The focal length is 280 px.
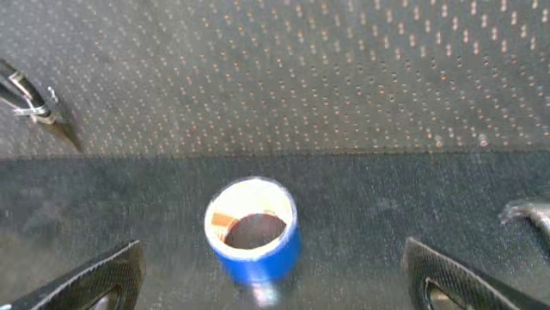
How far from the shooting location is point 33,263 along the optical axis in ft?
0.944

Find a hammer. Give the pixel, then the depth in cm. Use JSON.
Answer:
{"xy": [528, 211], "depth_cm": 25.9}

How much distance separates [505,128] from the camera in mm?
312

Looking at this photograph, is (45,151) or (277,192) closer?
(277,192)

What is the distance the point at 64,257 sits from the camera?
0.290 meters

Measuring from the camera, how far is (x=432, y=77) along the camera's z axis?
0.973 ft

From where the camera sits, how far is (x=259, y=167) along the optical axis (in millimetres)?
370

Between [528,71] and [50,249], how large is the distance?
20.79 inches

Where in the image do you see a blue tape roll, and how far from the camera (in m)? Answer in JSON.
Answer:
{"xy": [253, 232], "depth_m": 0.283}

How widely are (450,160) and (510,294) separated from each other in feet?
1.016

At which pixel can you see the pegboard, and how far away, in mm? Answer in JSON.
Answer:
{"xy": [301, 69], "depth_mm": 319}

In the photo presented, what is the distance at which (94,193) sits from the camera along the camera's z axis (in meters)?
0.364

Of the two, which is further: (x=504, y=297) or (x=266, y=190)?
(x=266, y=190)

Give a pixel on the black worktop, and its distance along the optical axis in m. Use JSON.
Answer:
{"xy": [387, 184], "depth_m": 0.310}

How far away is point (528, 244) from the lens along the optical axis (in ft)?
0.778

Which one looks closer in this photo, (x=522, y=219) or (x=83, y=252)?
(x=522, y=219)

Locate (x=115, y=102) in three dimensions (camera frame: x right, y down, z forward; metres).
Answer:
(-0.229, -0.079, 0.399)

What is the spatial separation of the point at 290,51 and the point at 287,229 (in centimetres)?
19.5

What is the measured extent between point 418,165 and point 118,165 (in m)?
0.408

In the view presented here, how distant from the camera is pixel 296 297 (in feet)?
0.743

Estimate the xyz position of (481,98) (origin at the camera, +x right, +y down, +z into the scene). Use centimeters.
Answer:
(22.2, -6.4, 29.9)
